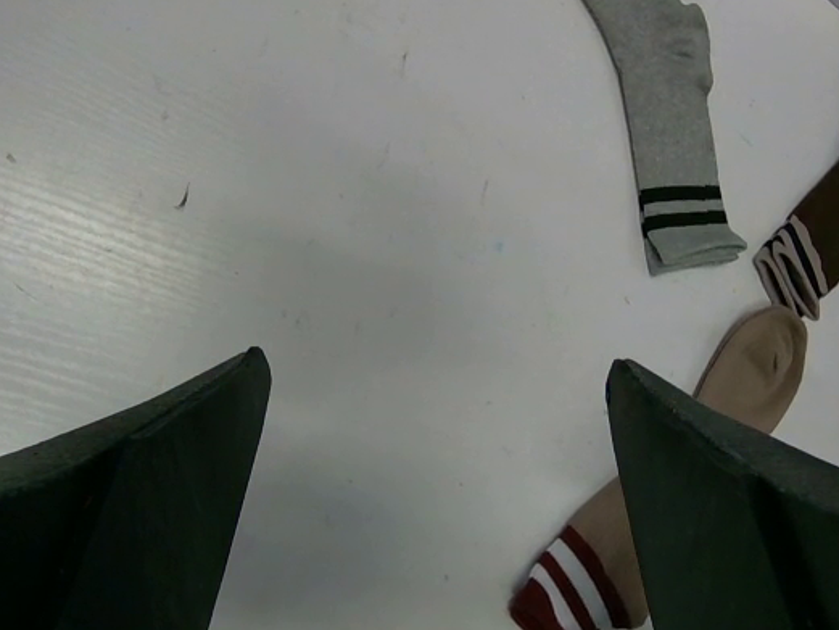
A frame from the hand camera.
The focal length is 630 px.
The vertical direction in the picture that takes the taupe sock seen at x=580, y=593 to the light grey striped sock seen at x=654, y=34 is up.
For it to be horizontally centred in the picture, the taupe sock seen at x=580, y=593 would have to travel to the left.
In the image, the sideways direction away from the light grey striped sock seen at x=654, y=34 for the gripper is left.
